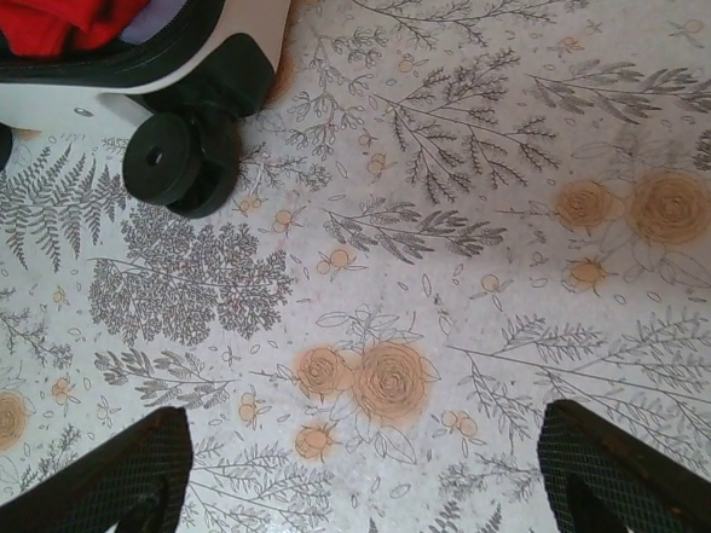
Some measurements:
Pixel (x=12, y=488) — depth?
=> 31.4 centimetres
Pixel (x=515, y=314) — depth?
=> 25.0 centimetres
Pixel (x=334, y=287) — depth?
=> 28.1 centimetres
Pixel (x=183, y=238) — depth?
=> 31.8 centimetres
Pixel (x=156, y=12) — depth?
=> 28.3 centimetres
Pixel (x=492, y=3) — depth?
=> 29.1 centimetres
